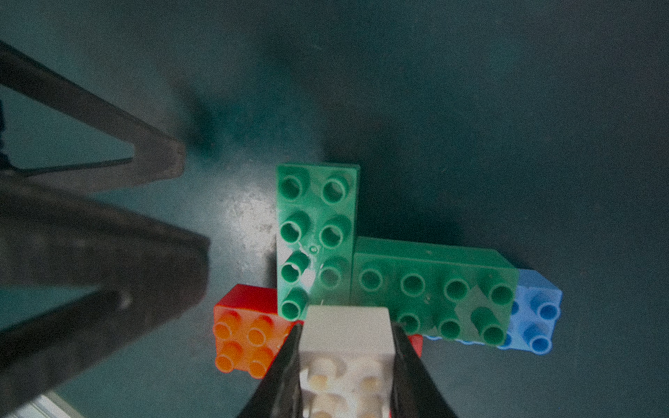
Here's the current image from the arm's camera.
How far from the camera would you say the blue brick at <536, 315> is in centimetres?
10.5 cm
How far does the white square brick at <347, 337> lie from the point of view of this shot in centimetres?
7.4 cm
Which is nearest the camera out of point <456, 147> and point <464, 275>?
point <464, 275>
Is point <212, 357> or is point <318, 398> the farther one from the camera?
point <212, 357>
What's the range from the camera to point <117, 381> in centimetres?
18.8 cm
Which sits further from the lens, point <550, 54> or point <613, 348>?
point <613, 348>
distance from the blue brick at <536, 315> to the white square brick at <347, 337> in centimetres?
9.2 cm
